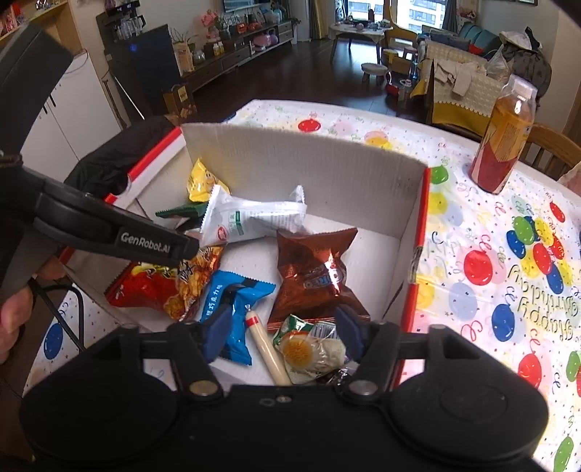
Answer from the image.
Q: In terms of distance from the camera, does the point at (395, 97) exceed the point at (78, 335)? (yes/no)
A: Yes
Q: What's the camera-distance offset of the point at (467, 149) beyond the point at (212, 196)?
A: Approx. 10.0 cm
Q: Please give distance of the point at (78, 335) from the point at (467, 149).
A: Approx. 66.7 cm
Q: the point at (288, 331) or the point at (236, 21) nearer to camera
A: The point at (288, 331)
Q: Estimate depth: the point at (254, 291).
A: Approx. 23.1 cm
